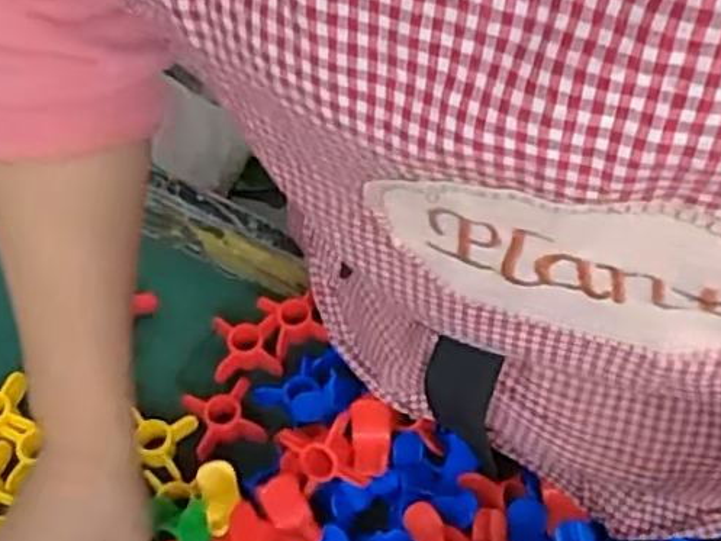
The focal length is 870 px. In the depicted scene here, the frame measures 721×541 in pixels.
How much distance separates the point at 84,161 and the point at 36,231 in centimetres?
3.4

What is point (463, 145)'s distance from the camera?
0.190m

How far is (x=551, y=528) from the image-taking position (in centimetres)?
44.0

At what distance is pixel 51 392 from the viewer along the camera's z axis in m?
0.365

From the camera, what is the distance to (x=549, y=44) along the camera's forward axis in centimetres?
16.8

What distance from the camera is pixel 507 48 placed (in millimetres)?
175

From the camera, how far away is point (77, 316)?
1.170 feet

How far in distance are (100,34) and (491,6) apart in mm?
199

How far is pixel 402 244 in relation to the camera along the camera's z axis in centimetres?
27.1

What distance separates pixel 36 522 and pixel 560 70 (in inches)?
11.94

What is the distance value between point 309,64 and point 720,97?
0.282 feet

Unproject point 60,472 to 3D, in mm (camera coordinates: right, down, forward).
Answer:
(-130, 88, 369)

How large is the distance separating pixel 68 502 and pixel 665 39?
31.1cm

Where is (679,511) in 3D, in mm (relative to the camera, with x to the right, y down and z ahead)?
(146, 111, 395)

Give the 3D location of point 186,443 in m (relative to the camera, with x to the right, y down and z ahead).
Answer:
(-0.103, 0.103, 0.507)

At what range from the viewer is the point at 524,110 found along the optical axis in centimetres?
17.6

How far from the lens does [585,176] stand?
18.2 centimetres
